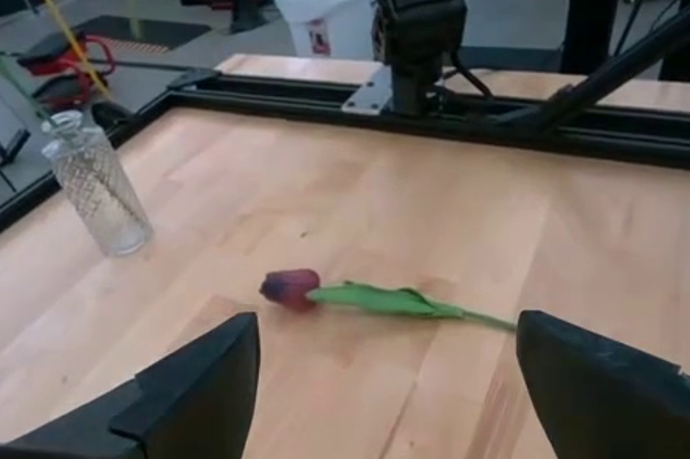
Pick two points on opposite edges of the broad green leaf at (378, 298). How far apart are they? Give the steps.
Physical size ~ 11.0 cm
Edge pixels: (311, 292), (457, 307)
Size in pixels = sqrt((457 - 311)**2 + (307 - 292)**2) = 147 px
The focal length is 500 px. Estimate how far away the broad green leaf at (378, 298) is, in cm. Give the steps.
Distance from the camera = focal length * physical size / size in pixels = 500 * 11.0 / 147 = 37.4 cm
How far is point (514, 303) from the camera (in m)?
0.38
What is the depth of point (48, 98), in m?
2.94
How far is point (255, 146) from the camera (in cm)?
61.4
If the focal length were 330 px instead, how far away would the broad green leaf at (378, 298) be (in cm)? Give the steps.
Distance from the camera = focal length * physical size / size in pixels = 330 * 11.0 / 147 = 24.7 cm
